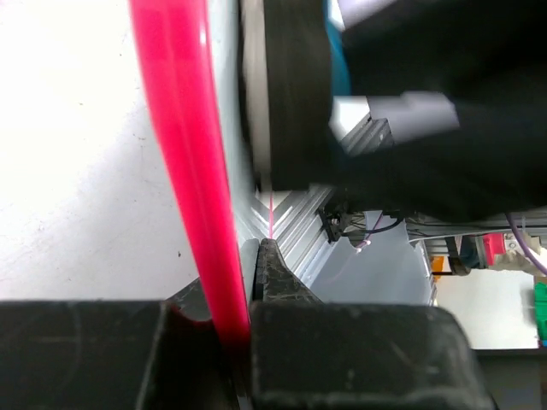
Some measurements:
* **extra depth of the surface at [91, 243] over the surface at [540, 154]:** 19.1 centimetres.
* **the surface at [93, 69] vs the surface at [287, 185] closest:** The surface at [287, 185].
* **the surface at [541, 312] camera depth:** 230.9 centimetres.
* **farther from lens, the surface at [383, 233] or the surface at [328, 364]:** The surface at [383, 233].
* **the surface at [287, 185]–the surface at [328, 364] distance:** 7.8 centimetres.
